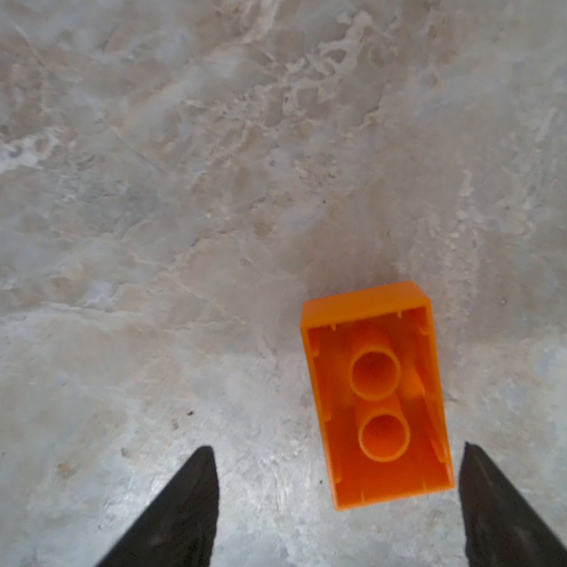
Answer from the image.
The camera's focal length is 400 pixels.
Checking alignment with the upside-down orange brick @ 375,396: does the arm go left or right?
right
Along the approach vector, what's the offset from the TCP to the upside-down orange brick @ 375,396?
1.1 cm
